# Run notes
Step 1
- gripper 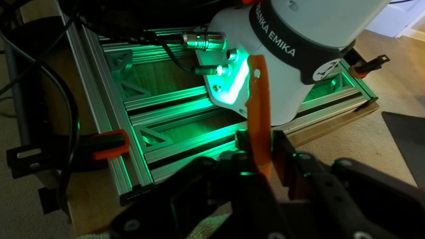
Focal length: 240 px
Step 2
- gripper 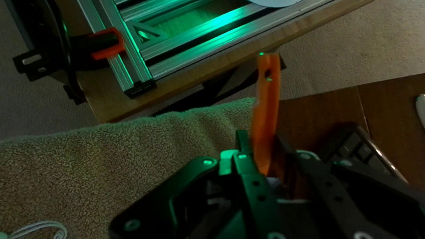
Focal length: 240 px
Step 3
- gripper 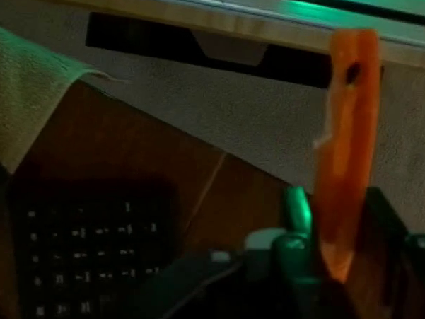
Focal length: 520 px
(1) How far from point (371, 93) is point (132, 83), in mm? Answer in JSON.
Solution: {"value_mm": 1098}
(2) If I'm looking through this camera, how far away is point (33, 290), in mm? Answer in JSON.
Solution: {"value_mm": 443}
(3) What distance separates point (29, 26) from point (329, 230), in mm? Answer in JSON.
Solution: {"value_mm": 1178}
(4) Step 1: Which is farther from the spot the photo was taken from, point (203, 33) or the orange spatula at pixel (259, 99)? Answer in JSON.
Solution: {"value": "point (203, 33)"}
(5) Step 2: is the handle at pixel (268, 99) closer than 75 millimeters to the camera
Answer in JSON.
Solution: {"value": false}
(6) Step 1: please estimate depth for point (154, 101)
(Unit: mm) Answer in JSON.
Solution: {"value_mm": 326}
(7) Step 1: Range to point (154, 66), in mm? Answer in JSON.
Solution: {"value_mm": 409}
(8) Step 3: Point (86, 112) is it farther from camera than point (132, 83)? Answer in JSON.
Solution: {"value": false}
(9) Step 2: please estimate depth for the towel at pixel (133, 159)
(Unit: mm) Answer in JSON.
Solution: {"value_mm": 267}
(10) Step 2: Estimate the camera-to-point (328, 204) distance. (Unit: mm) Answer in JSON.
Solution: {"value_mm": 85}
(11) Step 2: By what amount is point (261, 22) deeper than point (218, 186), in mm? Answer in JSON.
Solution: {"value_mm": 199}
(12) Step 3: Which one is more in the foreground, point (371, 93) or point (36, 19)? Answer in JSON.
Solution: {"value": "point (371, 93)"}
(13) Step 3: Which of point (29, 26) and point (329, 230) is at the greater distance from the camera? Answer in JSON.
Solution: {"value": "point (29, 26)"}
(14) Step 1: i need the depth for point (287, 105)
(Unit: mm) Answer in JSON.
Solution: {"value_mm": 339}
